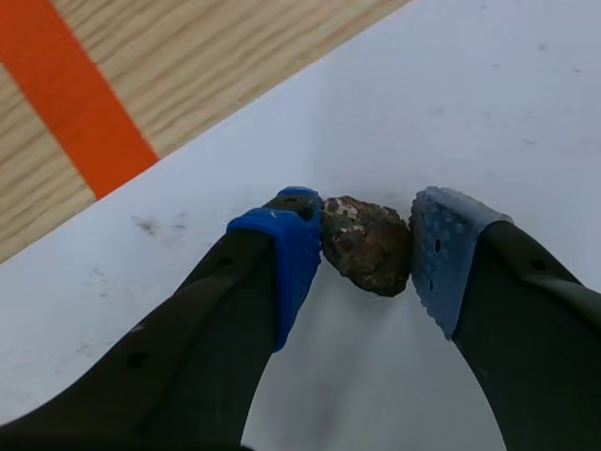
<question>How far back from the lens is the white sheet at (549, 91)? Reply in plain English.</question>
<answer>Looks like 11.0 cm.</answer>
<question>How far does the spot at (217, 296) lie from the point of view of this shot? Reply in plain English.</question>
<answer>Estimated at 8.8 cm.</answer>
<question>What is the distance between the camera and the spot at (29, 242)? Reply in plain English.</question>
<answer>Roughly 13.5 cm.</answer>
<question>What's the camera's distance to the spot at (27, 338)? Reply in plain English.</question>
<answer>About 14.3 cm.</answer>
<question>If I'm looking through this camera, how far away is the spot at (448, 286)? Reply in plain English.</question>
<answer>About 11.5 cm from the camera.</answer>
